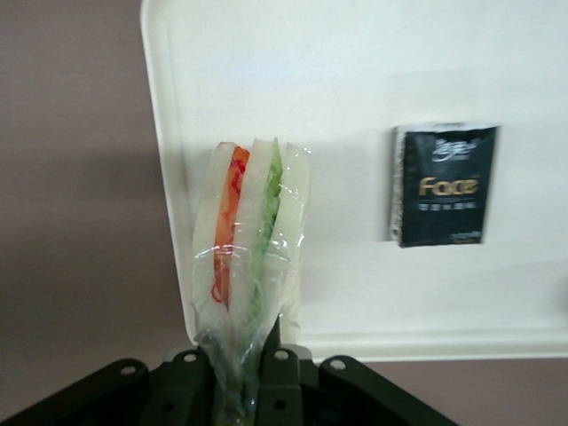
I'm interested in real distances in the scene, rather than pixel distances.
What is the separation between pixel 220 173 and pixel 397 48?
0.13 metres

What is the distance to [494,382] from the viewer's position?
287 mm

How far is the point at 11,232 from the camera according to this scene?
0.807ft

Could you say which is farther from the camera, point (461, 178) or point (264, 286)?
point (461, 178)

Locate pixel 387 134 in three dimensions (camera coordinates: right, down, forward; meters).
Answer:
(0.065, -0.053, 0.220)

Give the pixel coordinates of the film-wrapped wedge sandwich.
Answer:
(250, 257)

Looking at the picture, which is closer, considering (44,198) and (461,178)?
(461,178)

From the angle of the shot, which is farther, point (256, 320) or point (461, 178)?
point (461, 178)

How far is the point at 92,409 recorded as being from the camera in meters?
0.09

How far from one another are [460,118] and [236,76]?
0.14 meters

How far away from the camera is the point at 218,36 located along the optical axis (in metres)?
0.20

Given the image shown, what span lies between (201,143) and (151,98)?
1.58 inches

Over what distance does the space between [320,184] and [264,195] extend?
0.08 metres

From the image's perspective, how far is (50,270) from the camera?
0.841ft

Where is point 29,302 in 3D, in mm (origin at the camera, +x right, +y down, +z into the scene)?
(-200, 66, 266)

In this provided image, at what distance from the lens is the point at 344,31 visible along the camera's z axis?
200 mm

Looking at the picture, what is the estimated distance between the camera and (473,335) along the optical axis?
0.889ft

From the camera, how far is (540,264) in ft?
0.82
